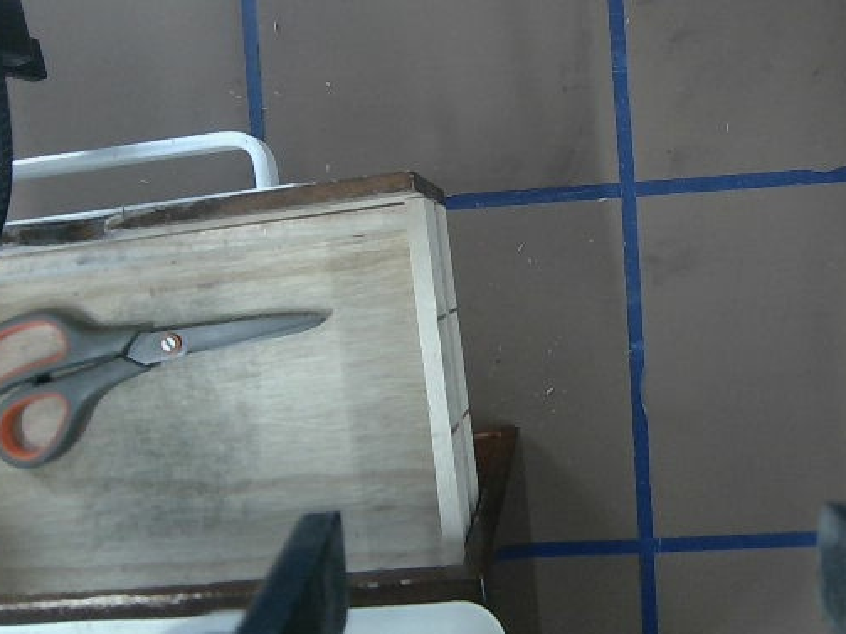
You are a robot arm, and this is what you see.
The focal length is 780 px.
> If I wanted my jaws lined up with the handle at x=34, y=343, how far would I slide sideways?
left 10.7in
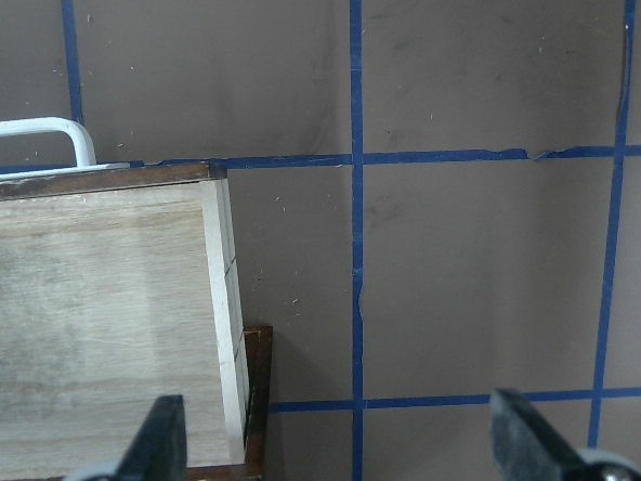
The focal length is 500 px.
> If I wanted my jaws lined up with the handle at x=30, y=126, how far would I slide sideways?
left 6.6in
